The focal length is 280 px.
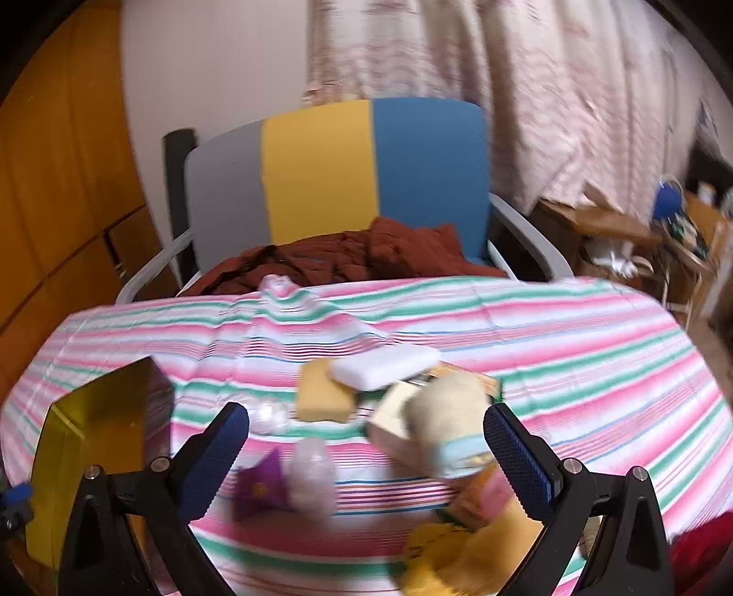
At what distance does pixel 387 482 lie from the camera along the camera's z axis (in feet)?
0.710

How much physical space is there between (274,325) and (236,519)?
0.263m

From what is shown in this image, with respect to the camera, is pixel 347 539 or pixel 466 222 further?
pixel 466 222

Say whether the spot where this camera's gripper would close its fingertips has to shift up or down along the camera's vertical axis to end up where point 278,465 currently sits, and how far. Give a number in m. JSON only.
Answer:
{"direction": "down", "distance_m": 0.082}

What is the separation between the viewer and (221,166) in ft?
2.702

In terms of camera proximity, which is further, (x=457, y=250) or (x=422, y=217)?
(x=422, y=217)

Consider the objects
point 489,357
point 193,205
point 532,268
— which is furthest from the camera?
point 193,205

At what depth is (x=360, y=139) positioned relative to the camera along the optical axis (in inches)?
29.77

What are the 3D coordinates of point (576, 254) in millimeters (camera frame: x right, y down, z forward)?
(670, -210, 696)

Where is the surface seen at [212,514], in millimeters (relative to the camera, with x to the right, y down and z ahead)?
(-140, 178, 185)

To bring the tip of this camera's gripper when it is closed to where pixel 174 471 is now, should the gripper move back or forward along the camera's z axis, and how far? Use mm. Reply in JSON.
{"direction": "back", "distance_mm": 70}

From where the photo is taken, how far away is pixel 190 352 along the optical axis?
0.367 meters

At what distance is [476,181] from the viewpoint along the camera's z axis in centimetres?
78.8

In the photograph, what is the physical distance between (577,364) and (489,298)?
16.4 centimetres

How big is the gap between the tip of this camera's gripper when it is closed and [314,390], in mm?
147

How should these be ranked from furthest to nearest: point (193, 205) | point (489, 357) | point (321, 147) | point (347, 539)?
1. point (193, 205)
2. point (321, 147)
3. point (489, 357)
4. point (347, 539)

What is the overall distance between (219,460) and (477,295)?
0.391 meters

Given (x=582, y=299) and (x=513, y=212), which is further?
(x=513, y=212)

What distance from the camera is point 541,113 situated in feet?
1.956

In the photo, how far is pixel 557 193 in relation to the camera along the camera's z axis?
0.721 meters

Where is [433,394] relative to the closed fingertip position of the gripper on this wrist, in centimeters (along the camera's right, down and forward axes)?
(4.5, 1.3, 5.5)

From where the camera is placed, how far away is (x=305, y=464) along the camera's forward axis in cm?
20.1

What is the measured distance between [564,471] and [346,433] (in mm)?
223

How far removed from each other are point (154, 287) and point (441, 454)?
5.224 ft

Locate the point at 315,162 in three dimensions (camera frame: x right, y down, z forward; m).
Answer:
(-0.161, -0.510, 0.796)

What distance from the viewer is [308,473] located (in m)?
0.195

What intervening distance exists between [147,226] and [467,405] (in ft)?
5.555
